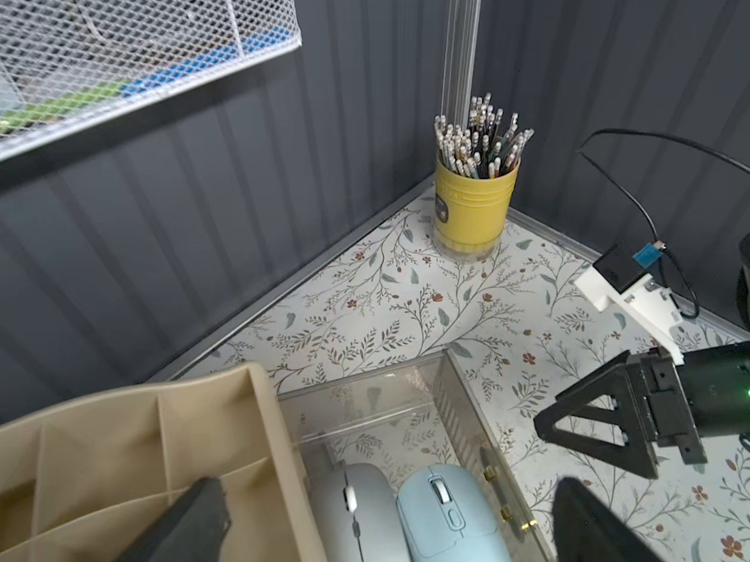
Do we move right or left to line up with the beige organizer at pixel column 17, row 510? My answer: left.
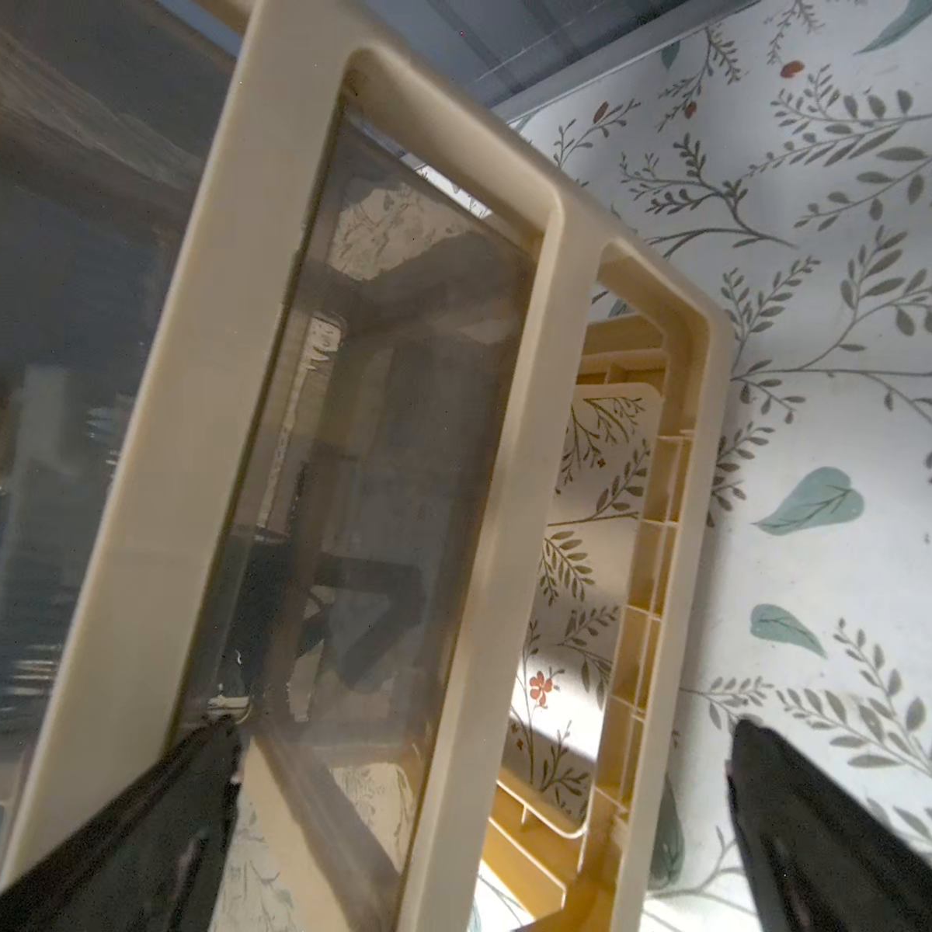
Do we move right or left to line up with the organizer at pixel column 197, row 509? My answer: left.
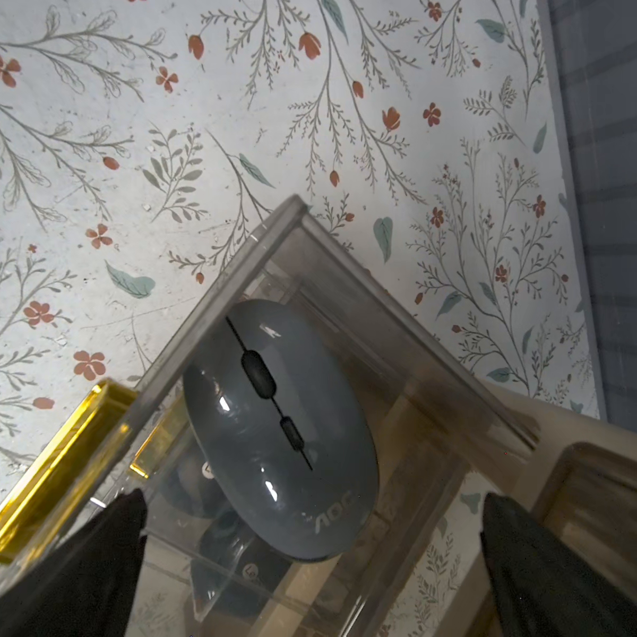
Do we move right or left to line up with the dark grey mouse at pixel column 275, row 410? My answer: left.
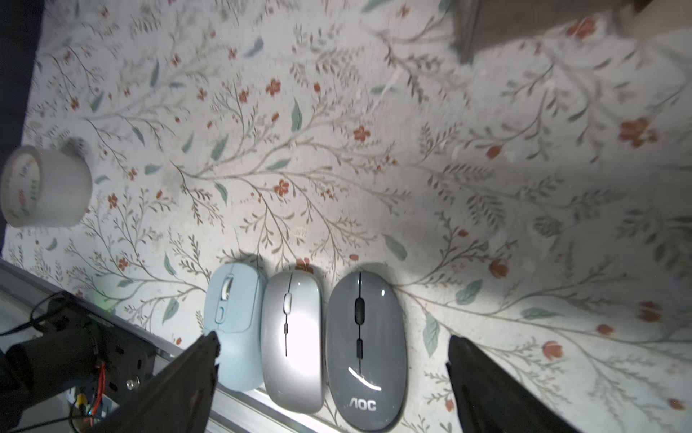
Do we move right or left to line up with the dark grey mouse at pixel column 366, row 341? My answer: right.
